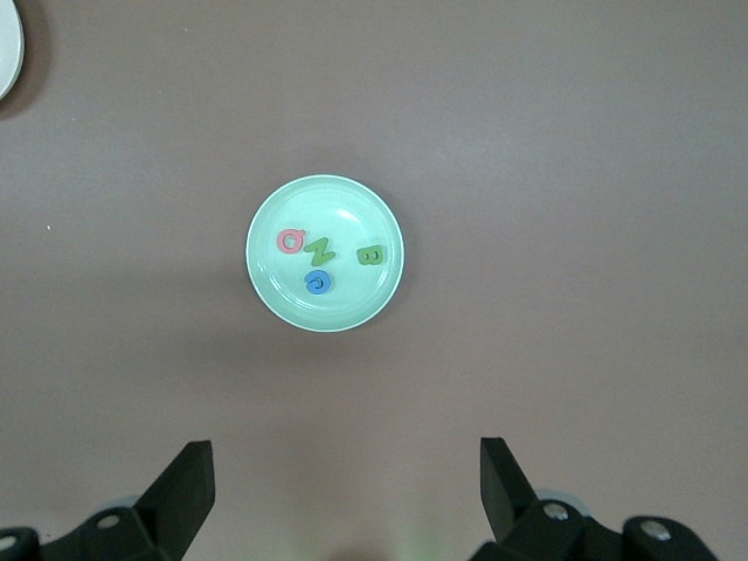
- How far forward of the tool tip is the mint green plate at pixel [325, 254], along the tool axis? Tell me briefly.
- 0.432m forward.
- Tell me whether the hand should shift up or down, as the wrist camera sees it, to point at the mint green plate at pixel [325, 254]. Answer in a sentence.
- The answer is up.
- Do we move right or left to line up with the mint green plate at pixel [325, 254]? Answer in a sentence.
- I'm going with left.
